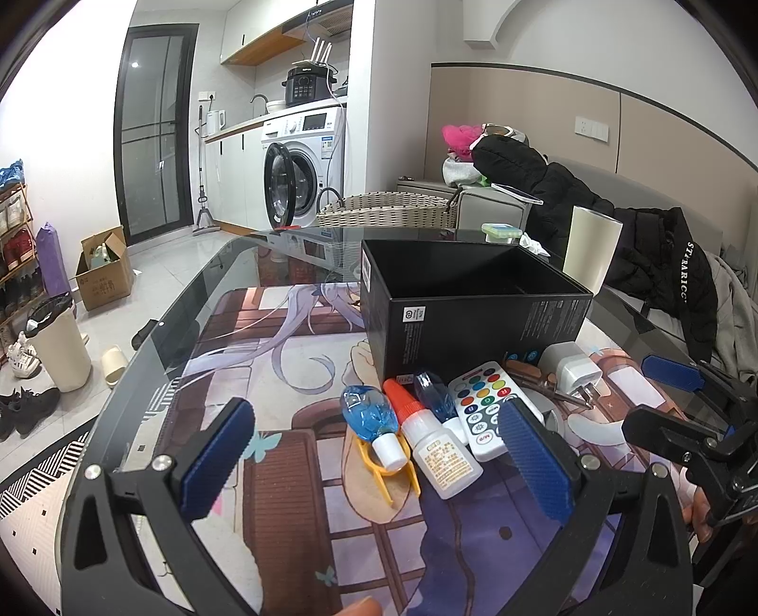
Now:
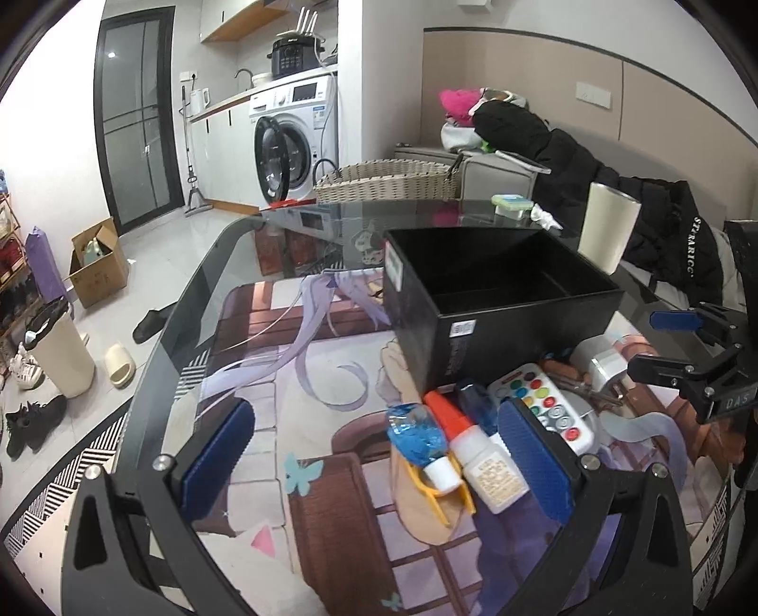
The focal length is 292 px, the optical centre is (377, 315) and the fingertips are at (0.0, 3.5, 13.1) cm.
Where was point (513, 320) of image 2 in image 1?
[467, 312]
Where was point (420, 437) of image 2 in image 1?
[370, 412]
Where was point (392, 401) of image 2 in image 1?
[352, 385]
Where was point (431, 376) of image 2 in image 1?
[388, 364]
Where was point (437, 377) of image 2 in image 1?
[395, 366]
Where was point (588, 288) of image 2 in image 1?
[552, 291]
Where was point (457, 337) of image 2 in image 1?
[409, 323]
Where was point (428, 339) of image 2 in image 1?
[384, 326]
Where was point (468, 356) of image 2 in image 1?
[423, 344]
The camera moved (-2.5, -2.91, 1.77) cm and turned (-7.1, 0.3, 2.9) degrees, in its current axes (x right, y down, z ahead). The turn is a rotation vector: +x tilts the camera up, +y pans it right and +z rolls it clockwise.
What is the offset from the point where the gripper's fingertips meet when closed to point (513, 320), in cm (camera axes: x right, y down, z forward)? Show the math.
In image 1: (467, 312)
Lens distortion: too large to triangulate
Estimated depth ≈ 15.7 cm
Right of the camera ≈ 7.9 cm
Down from the camera ≈ 0.3 cm
Offset = (right, down, depth) - fingertips = (7.9, 0.3, 15.7) - (0.0, 3.5, 13.1) = (7.9, -3.2, 2.6) cm
Is that point where the fingertips would close? no
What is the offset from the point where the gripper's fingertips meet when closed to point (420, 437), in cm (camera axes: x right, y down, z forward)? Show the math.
In image 1: (370, 412)
Lens distortion: small
Corrected for the turn = (370, 412) rotated by (7.1, -0.3, -2.9) degrees = (373, 373)
Disparity in y = 373 - 437 = -64 px
Pixels from centre = 373 - 315 = 58 px
Depth = (focal length × move down - pixels from centre × move ahead) / disparity = (292 × (-2.91) - 58 × 1.77) / (-64) = (-849.72 - 102.66) / (-64) = -952.38 / (-64) = 14.9 cm
Right of the camera ≈ 2.4 cm
Down from the camera ≈ 6.7 cm
Offset = (right, down, depth) - fingertips = (2.4, 6.7, 14.9) - (0.0, 3.5, 13.1) = (2.4, 3.2, 1.8) cm
Is that point where the fingertips would close? no
